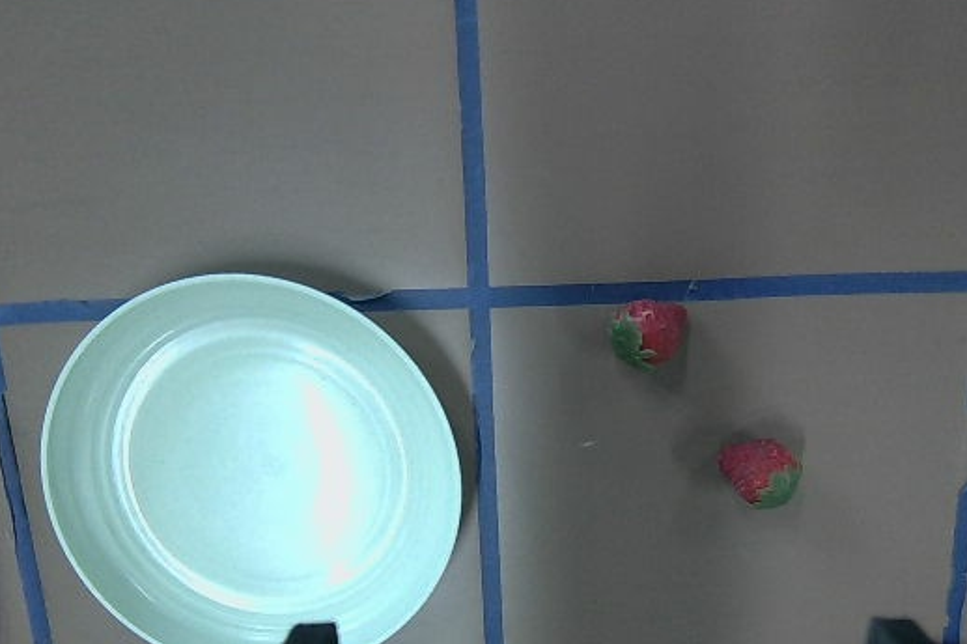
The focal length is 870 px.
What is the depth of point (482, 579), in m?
0.444
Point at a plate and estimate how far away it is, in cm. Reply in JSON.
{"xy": [251, 471], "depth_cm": 42.7}
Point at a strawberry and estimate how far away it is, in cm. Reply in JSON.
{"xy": [648, 327], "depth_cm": 37.9}
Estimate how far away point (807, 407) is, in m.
0.418
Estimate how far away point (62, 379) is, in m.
0.394
